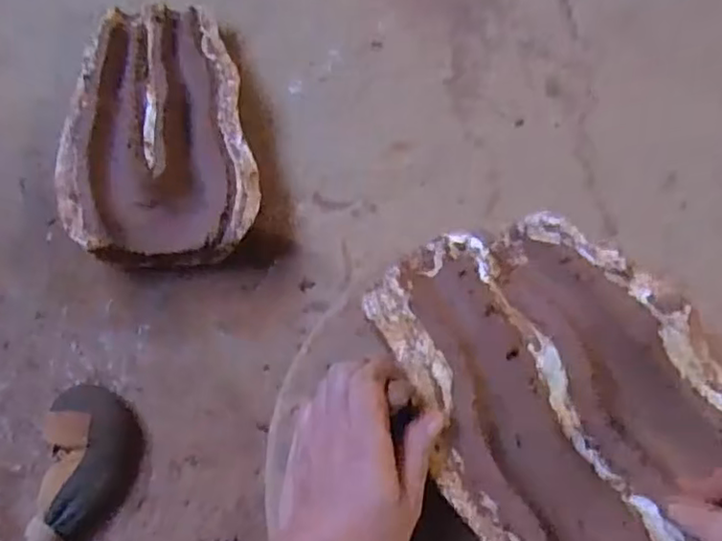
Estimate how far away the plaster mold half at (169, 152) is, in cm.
77.5
